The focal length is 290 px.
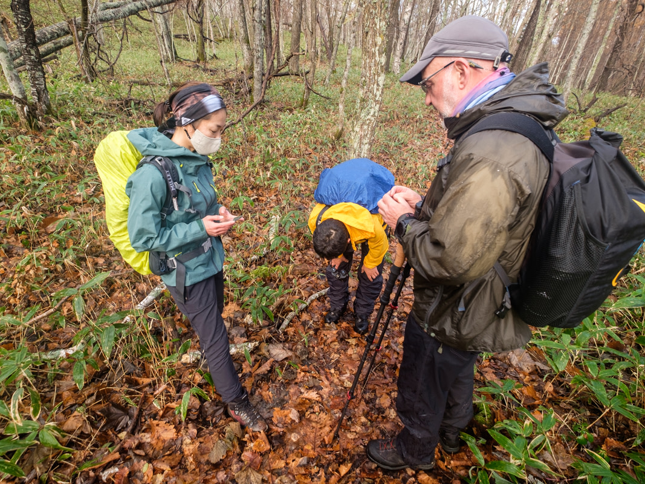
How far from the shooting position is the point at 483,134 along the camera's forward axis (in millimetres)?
1224

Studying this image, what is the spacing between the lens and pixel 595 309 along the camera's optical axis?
128cm

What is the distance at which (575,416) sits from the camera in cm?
235

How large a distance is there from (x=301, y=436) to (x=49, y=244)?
153 inches

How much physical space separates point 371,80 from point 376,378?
14.9 feet

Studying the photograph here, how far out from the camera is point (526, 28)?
15.0 meters

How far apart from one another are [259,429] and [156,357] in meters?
1.16

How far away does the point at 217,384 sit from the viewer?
2.30 metres

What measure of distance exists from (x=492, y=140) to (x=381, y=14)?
4.34 metres

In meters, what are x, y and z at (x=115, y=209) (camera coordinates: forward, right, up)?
(1.89, -1.38, 0.22)

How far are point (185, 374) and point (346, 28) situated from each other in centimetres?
2796

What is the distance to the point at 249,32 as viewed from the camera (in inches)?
425

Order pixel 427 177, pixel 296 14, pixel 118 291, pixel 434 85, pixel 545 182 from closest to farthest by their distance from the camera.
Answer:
pixel 545 182, pixel 434 85, pixel 118 291, pixel 427 177, pixel 296 14

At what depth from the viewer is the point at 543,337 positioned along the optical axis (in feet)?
9.82

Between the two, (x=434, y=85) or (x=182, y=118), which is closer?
(x=434, y=85)

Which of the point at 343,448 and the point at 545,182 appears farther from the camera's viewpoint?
the point at 343,448

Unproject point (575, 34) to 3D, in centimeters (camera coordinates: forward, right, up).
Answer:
(3486, 3040, 2488)

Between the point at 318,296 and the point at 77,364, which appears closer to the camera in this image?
the point at 77,364

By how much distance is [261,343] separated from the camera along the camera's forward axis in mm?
3007

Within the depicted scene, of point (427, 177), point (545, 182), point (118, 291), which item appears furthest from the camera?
point (427, 177)

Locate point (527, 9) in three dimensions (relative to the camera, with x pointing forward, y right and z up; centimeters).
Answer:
(1448, 1024, 1160)

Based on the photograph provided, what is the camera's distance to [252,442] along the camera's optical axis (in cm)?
231

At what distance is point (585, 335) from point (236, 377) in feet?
9.09
